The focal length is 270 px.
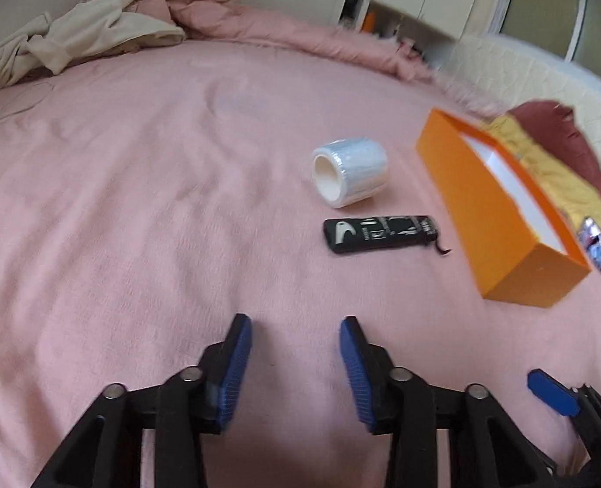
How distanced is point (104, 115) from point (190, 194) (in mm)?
195

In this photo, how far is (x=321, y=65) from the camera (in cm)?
61.5

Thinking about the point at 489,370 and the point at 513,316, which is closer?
the point at 489,370

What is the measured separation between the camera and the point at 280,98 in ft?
1.077

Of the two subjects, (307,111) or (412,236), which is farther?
(307,111)

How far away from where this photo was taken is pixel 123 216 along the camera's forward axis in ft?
0.435

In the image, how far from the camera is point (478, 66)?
1032 millimetres

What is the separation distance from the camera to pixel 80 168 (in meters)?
0.148

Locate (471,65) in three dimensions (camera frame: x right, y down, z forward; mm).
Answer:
(1020, -1077, 1081)

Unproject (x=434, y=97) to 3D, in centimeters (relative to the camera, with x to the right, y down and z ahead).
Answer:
(50.1, -55.1, 80.0)

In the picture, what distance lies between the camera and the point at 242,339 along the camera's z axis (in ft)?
0.310

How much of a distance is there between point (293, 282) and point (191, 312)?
53 mm

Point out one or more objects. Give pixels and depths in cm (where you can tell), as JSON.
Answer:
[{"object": "clear tape roll", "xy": [350, 171]}, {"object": "phone", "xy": [599, 245]}, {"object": "orange box", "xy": [509, 243], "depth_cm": 14.8}]

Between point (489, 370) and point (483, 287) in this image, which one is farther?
point (483, 287)

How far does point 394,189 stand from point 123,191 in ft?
0.702

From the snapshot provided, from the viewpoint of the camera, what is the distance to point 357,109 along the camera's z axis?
0.372 m

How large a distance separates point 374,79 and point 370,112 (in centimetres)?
40.4

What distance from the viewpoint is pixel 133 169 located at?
0.528ft
